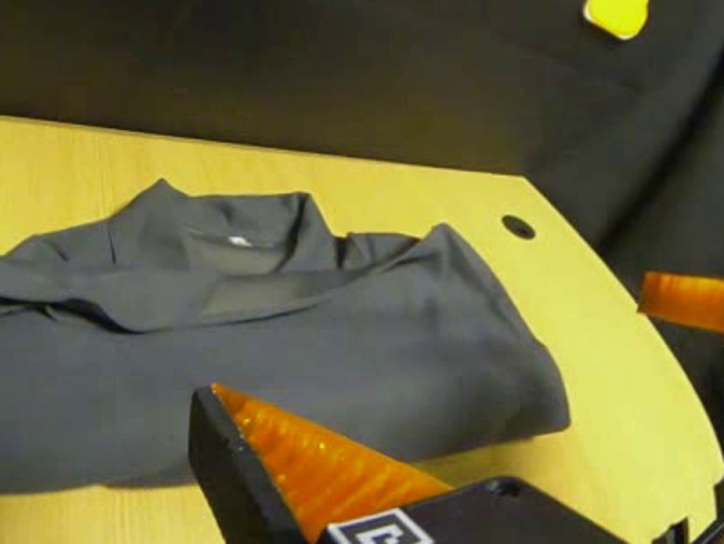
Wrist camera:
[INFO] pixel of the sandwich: not found
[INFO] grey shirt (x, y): <230, 347>
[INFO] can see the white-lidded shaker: nope
